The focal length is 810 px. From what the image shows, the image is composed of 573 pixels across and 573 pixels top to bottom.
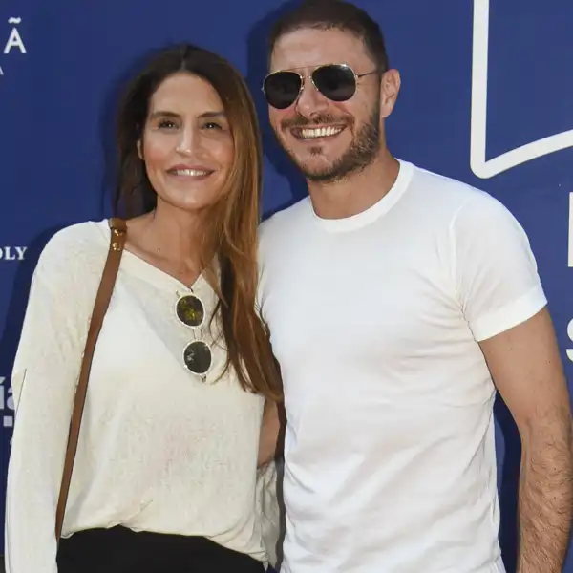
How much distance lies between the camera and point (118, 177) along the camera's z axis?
1905mm

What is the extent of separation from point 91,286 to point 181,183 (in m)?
0.32

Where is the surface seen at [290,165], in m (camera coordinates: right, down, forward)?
(0.01, -0.32, 2.18)

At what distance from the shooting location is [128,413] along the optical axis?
1531 mm

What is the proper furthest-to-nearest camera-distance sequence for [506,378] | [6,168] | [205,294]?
1. [6,168]
2. [205,294]
3. [506,378]

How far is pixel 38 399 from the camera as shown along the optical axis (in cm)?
147

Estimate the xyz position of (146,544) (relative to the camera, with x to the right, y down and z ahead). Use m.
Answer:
(-0.27, 0.49, 1.56)

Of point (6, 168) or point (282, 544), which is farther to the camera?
point (6, 168)

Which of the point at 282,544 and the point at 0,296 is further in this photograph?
the point at 0,296

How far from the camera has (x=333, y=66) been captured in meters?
1.56

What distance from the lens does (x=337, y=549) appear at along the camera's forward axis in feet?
4.96

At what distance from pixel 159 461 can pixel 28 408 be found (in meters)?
0.26

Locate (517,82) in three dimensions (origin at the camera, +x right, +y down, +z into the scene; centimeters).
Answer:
(55, -49, 195)

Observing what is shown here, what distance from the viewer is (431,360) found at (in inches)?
57.6

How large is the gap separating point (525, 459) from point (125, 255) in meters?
0.86

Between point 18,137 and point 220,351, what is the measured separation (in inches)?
37.5

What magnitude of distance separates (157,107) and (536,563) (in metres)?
1.17

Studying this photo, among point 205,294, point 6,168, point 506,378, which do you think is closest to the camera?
point 506,378

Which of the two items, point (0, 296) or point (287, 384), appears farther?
point (0, 296)

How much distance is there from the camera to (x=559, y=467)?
141cm

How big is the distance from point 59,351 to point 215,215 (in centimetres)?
50

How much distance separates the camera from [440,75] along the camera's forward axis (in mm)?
1996

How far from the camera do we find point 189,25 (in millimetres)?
2107
